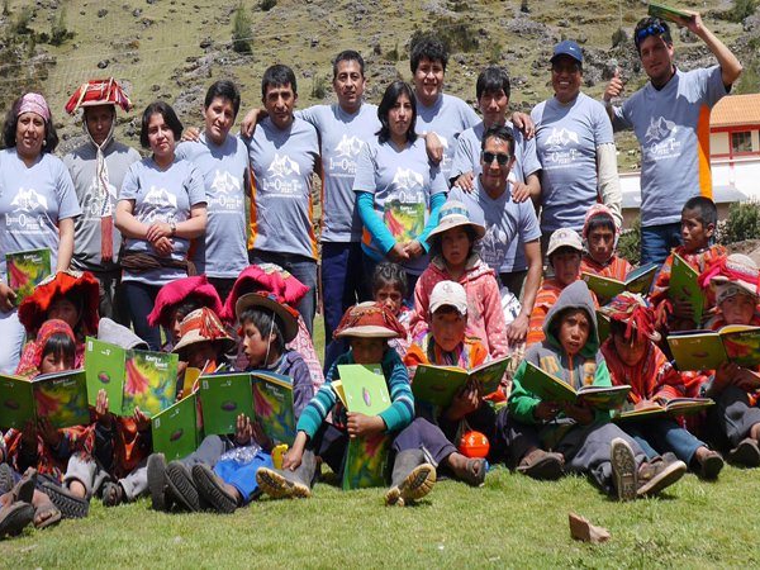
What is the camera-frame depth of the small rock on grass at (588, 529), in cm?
406.2
